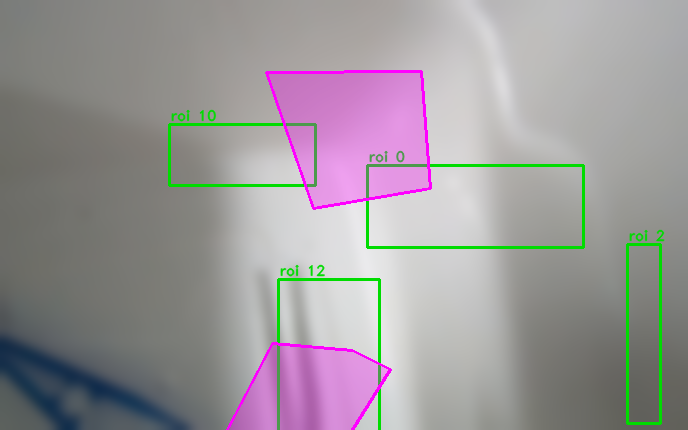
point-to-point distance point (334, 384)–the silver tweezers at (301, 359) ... 1.8 cm.
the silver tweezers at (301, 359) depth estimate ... 18.4 cm.
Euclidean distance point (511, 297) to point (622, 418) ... 3.8 cm.
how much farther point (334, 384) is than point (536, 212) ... 8.0 cm.
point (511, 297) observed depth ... 12.2 cm.
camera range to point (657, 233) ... 8.0 cm.
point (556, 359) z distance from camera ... 10.9 cm.
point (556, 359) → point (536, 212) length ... 3.7 cm.
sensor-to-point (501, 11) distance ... 10.4 cm.
